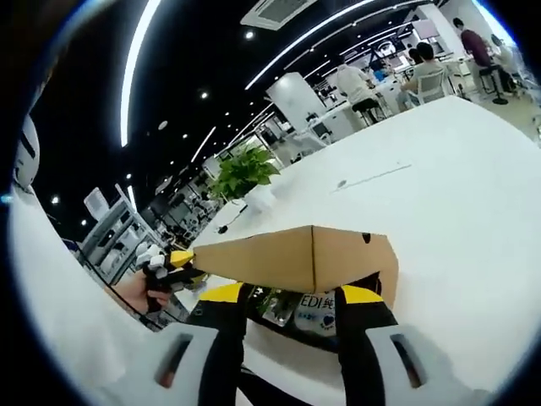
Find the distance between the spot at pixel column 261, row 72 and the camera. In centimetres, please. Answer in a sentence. In this image, the depth of the spot at pixel column 261, row 72 is roughly 348.5 centimetres.
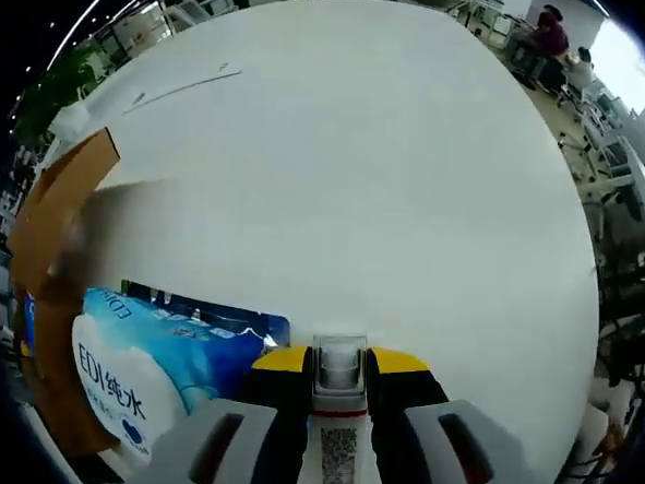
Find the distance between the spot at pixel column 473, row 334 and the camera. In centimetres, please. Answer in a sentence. In this image, the depth of the spot at pixel column 473, row 334 is roughly 13.6 centimetres.
